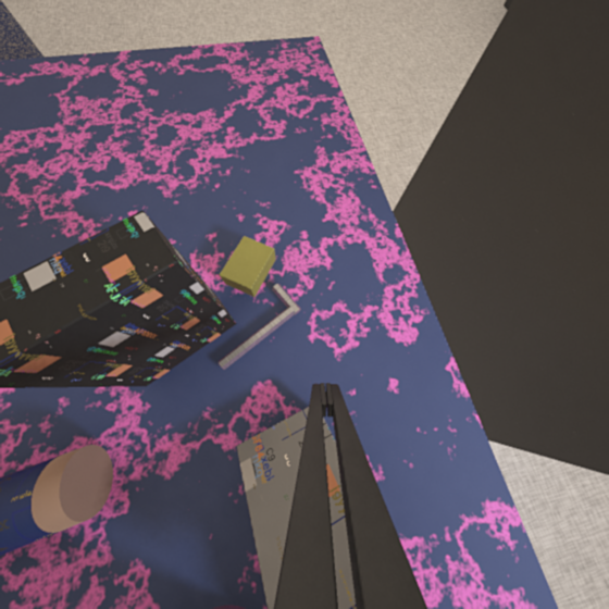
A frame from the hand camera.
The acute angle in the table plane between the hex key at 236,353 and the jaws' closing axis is 40°.
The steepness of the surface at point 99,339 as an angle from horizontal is 90°.
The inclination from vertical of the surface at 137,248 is 90°.
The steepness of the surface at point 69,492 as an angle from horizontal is 90°.
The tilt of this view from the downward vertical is 19°.
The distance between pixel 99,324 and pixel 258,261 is 0.132 meters.
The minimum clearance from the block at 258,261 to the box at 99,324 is 0.014 meters.
